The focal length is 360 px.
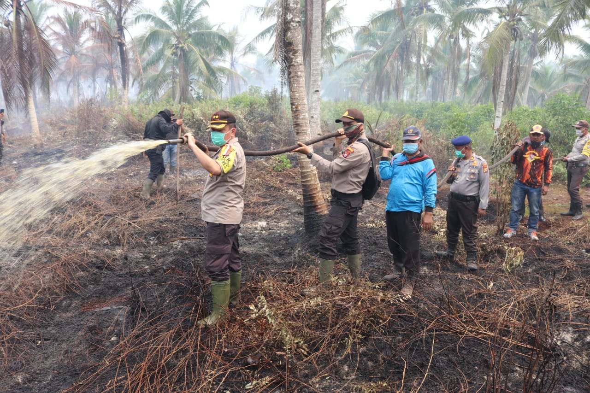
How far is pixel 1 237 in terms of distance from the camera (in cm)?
557

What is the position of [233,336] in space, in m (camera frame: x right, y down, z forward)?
(-0.54, 1.23, 3.17)

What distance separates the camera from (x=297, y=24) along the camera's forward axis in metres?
5.61

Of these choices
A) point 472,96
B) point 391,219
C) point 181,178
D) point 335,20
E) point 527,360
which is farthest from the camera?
point 472,96

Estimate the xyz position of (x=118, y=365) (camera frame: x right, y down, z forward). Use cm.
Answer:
(-142, 136, 289)

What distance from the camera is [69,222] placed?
240 inches

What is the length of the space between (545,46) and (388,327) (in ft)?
41.3

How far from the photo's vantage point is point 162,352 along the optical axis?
9.93ft

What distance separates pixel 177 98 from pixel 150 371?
24.1m

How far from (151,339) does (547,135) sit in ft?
22.8

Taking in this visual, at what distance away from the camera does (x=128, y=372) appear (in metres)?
2.78

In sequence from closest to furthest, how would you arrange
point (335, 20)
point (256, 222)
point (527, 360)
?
point (527, 360) < point (256, 222) < point (335, 20)

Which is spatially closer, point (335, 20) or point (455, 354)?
point (455, 354)

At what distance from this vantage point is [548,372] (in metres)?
2.50

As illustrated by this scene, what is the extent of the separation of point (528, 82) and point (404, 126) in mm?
20004

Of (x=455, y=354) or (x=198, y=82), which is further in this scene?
(x=198, y=82)

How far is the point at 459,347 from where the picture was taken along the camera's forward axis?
3168 millimetres

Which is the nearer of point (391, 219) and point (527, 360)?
point (527, 360)

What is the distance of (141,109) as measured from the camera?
15.1 metres

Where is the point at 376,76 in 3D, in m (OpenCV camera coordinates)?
(7.04, -10.41, 31.08)

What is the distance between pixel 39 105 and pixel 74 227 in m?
46.1

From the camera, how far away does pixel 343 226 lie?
395 centimetres

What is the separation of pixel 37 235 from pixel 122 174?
192 inches
